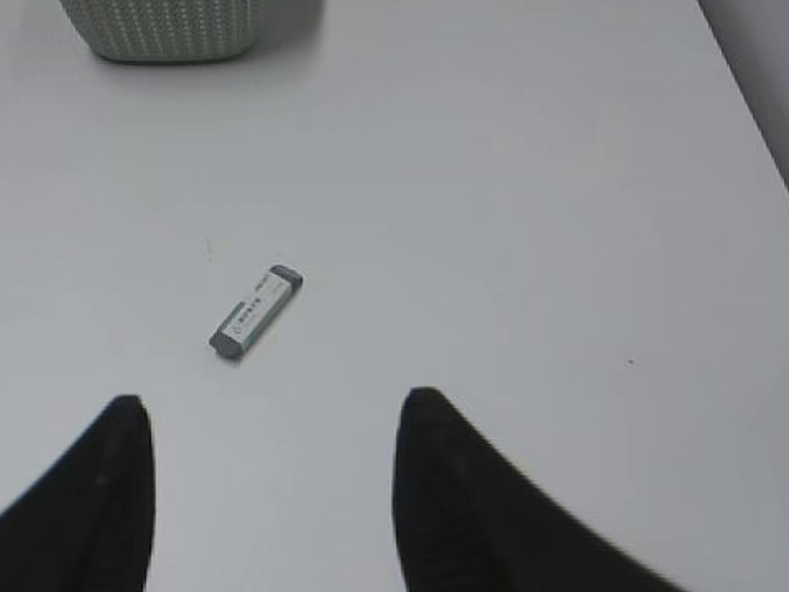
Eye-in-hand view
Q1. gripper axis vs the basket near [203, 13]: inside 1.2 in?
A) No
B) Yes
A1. A

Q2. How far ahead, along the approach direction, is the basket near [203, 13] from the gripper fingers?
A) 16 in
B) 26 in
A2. A

